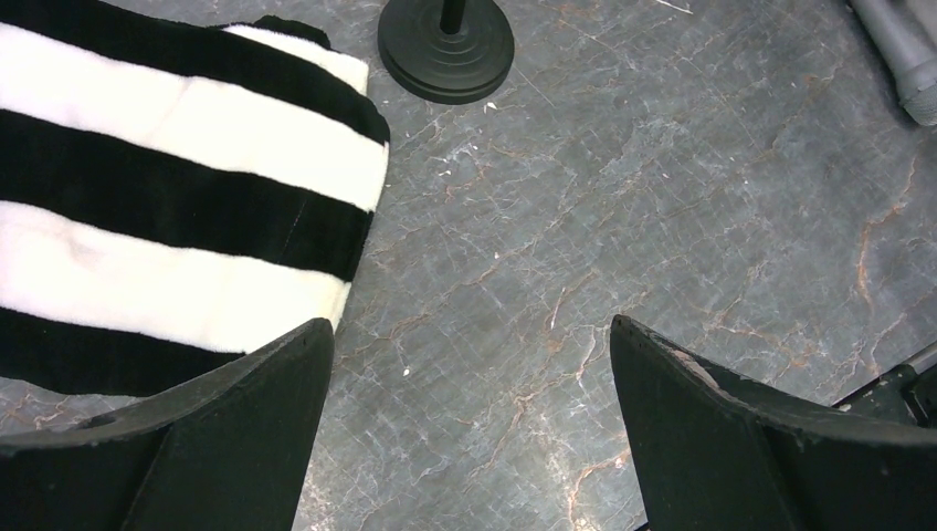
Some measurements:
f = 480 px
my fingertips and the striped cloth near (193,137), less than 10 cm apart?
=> no
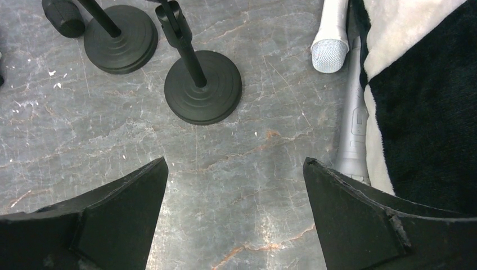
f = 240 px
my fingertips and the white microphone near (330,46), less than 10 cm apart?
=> no
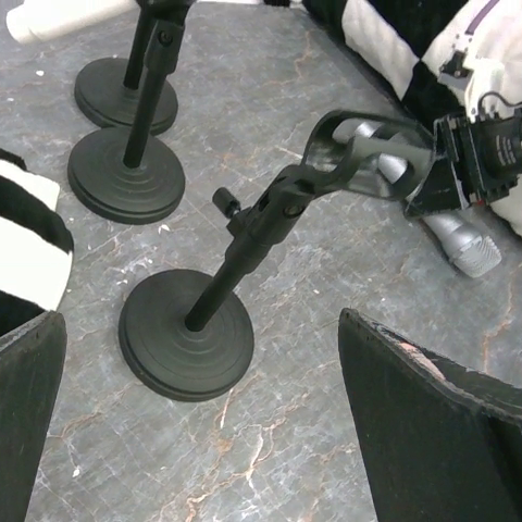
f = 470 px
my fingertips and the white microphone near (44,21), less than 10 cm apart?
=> no
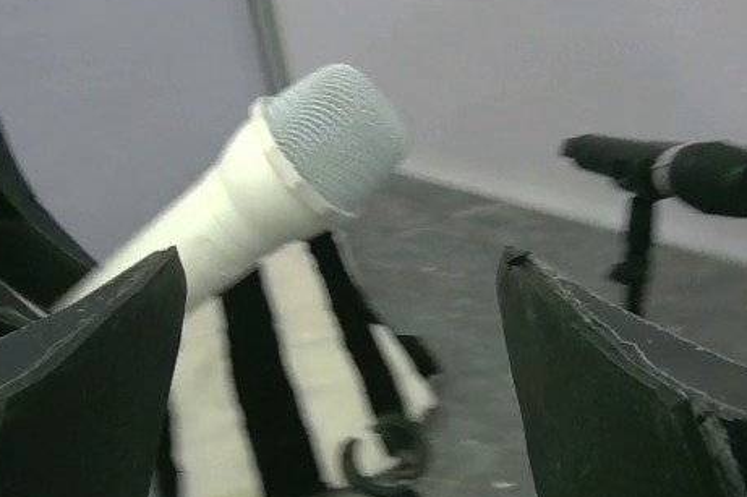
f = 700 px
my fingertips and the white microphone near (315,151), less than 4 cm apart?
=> no
